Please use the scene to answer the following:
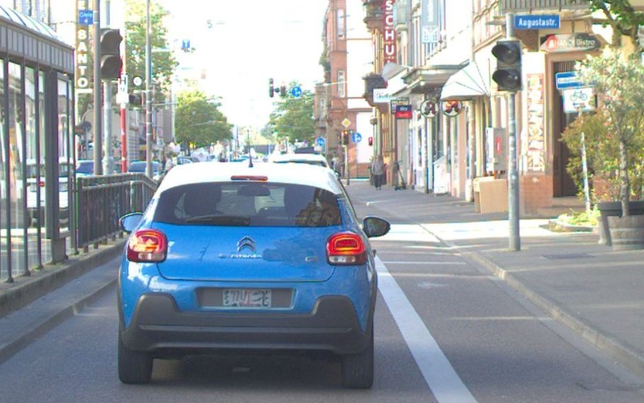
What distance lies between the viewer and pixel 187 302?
50.1 ft

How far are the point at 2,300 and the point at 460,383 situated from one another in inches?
208

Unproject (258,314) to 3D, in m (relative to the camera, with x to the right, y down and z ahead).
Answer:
(-0.40, 0.70, 15.33)

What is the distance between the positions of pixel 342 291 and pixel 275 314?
445 millimetres

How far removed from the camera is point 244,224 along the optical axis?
15399mm

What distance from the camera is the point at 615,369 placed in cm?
1762

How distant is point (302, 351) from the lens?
16.1 m

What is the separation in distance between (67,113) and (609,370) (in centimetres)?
1118

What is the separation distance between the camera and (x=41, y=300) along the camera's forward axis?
21.6 meters

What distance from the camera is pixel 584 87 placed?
4627cm

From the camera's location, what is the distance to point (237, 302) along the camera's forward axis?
15350 mm

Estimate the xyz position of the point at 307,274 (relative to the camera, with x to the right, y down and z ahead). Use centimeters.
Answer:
(-9, 45, 1536)

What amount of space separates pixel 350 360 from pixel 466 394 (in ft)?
2.56

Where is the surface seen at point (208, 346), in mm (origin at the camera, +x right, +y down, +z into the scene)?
(-714, 909, 15453)

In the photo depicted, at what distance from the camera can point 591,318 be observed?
853 inches

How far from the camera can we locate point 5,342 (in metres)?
17.2
